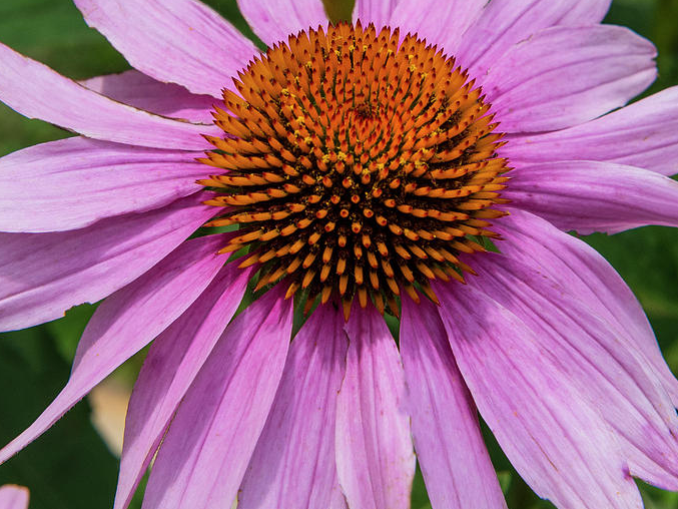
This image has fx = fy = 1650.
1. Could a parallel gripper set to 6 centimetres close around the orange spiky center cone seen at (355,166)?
Yep
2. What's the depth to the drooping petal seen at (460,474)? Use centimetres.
16.7
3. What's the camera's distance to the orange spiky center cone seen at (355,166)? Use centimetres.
17.8
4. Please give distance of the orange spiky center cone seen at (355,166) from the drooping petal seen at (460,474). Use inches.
1.4
